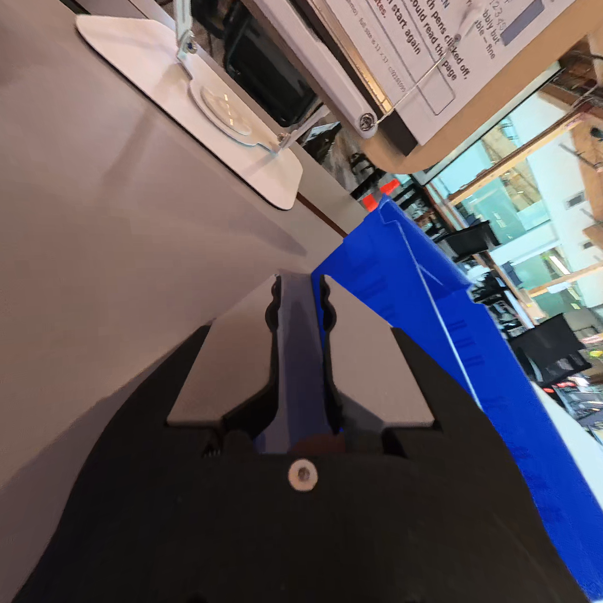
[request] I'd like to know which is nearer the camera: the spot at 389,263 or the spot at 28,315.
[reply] The spot at 28,315
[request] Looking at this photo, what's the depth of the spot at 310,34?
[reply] 172mm
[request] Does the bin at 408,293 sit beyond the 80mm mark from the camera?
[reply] Yes
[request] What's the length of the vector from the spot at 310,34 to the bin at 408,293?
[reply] 188mm
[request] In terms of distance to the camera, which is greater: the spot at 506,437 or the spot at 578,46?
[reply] The spot at 578,46
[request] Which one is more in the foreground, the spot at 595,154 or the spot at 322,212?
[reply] The spot at 322,212
